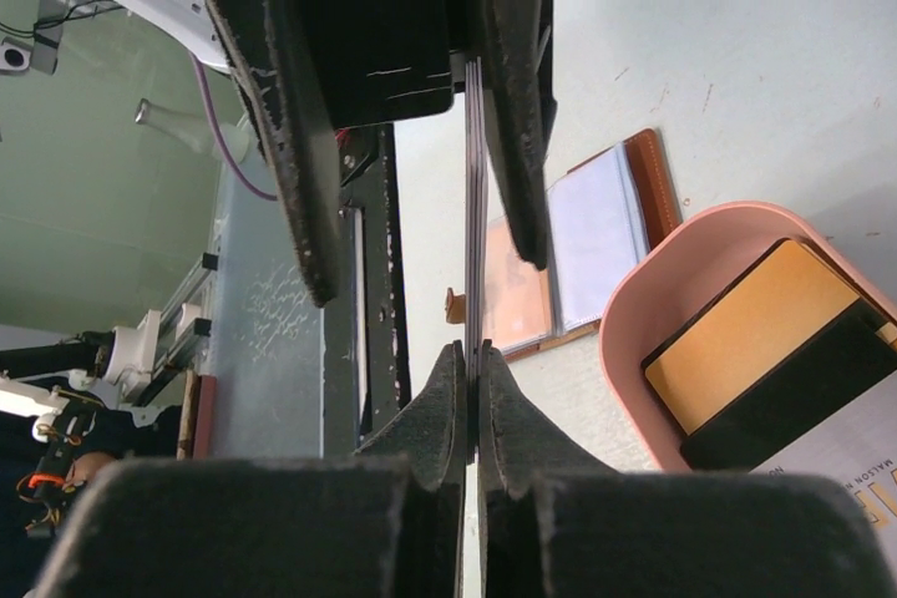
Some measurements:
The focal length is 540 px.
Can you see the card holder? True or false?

True.

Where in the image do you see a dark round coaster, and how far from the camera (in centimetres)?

This photo doesn't show any dark round coaster.

